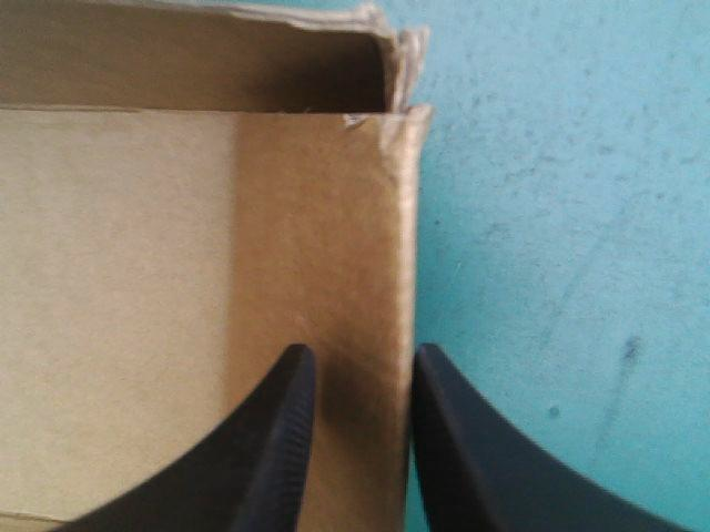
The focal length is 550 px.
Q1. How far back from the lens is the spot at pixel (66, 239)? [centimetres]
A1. I'd say 21.4 centimetres.

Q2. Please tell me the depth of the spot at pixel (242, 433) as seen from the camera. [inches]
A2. Roughly 3.3 inches.

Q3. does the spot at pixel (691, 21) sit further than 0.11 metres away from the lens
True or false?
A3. True

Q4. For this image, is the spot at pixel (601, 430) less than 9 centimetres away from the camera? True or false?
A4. False

